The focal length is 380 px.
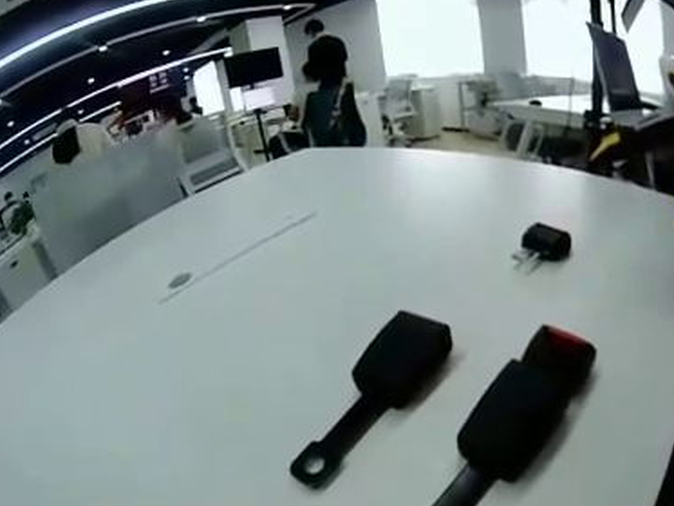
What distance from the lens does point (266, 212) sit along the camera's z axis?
0.745 metres

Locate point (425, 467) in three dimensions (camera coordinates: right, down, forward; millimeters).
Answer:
(54, 134, 208)

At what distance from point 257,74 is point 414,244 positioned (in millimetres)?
3646

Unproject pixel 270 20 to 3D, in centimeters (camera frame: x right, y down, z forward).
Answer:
(-116.7, -379.2, 530.8)

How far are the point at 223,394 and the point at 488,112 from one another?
4.542 meters

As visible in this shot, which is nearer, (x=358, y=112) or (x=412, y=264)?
(x=412, y=264)

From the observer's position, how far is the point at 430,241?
485mm

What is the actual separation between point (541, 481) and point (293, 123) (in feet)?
11.758

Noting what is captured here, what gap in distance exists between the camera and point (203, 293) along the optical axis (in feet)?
1.626

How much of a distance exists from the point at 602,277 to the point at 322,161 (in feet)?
2.754

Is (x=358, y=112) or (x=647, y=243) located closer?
(x=647, y=243)

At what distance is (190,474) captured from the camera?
0.787ft

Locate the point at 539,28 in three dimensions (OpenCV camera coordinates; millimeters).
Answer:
(1997, -2586, 3217)

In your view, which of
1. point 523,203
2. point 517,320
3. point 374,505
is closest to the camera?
point 374,505

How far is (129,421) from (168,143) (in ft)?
8.521

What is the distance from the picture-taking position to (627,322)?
275 mm

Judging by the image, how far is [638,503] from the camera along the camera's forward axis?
13.6 cm

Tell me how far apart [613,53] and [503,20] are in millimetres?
3757

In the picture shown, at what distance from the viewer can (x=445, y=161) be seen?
0.831 metres

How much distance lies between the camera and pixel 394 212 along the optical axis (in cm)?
59.9

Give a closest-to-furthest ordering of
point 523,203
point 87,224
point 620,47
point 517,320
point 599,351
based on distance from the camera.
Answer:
point 599,351 → point 517,320 → point 523,203 → point 620,47 → point 87,224

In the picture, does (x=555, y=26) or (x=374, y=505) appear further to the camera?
(x=555, y=26)

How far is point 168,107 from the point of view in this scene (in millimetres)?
2843
